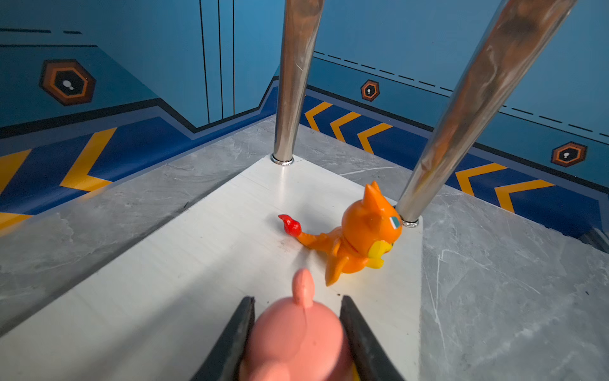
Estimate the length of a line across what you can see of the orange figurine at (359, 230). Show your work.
Actual size ≈ 7.3 cm
Endpoints: (310, 248), (399, 216)
Size in pixels = √((399 − 310)² + (248 − 216)²) = 95 px
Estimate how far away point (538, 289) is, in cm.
28.1
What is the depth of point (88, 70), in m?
0.245
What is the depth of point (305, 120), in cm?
64.8
